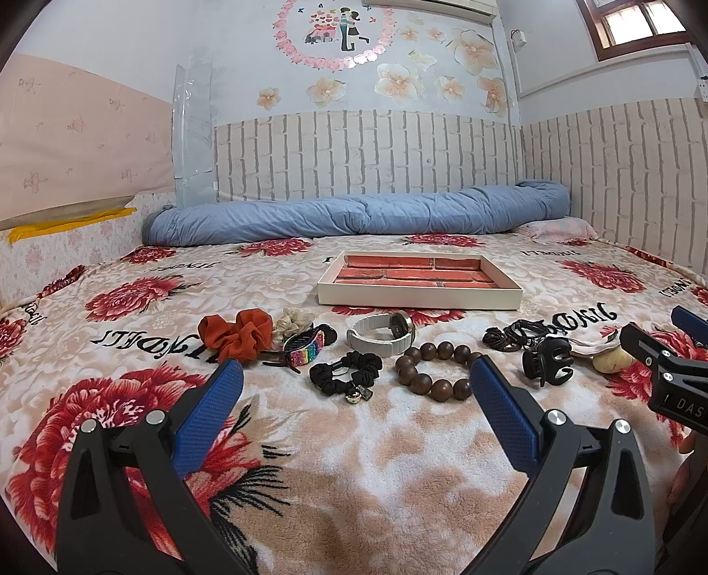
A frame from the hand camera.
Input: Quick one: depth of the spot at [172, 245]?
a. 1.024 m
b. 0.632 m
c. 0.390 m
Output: a
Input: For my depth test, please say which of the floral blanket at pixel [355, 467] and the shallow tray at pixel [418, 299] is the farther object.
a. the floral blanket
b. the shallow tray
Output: b
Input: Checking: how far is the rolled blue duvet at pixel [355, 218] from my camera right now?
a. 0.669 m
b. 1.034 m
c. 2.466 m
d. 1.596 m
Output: b
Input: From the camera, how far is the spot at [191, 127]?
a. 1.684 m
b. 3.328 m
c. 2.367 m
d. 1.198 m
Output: d
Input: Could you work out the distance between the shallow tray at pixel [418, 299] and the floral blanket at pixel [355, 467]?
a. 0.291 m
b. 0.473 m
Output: a
